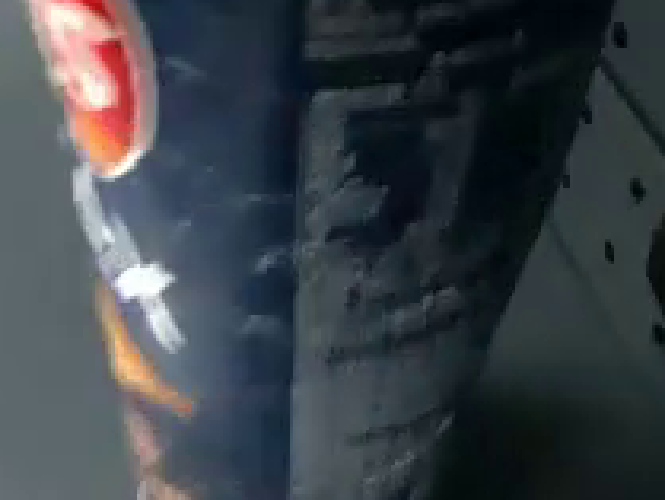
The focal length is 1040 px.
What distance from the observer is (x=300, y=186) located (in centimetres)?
11.3

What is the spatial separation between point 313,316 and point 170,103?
39mm

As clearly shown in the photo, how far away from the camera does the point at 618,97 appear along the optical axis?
246 mm

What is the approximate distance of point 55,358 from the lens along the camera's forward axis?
27.9cm

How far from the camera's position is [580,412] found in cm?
27.3

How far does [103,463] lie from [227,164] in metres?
0.17

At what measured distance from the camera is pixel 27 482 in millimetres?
257

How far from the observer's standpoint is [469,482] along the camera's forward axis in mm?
264

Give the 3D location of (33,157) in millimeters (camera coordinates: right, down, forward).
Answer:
(-94, -29, 321)

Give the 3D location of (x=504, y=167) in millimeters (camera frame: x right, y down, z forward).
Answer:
(18, -9, 120)

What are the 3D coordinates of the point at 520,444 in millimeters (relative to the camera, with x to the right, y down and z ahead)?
(46, 48, 270)

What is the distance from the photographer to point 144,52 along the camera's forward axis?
100 millimetres

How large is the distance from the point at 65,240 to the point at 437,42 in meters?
0.22

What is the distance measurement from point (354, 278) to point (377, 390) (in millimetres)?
29

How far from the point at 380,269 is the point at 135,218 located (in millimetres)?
30

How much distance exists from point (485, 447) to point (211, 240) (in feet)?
0.54

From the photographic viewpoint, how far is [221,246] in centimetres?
12.3

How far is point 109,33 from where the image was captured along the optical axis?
9.9cm
